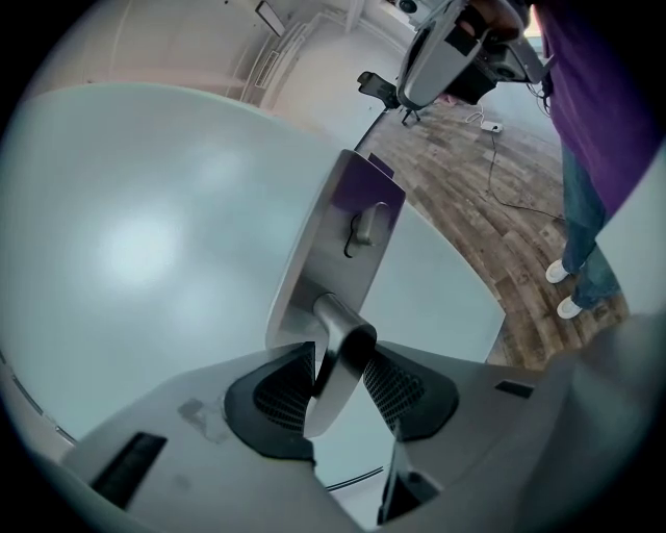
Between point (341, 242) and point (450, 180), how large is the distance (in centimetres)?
162.8

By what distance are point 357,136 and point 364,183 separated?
5070 millimetres

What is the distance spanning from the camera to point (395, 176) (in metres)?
1.904

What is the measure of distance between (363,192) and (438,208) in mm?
1435

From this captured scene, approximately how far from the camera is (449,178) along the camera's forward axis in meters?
1.141

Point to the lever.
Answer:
(335, 311)

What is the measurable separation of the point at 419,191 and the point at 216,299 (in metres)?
1.861

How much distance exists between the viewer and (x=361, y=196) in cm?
12.2

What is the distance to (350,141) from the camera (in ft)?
12.192

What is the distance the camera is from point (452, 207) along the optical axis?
1.056 m

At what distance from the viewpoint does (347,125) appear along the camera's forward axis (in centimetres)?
348.7

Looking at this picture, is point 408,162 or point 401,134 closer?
point 408,162

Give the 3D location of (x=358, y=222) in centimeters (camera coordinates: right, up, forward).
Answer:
(1.9, 3.5, 12.3)

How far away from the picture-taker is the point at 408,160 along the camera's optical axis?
5.769ft

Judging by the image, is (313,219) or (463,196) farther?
(463,196)

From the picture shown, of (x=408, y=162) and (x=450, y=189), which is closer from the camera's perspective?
(x=450, y=189)

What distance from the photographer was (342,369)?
0.088 metres

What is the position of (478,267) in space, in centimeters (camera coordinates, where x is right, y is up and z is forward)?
(88.5, -0.7, 77.5)
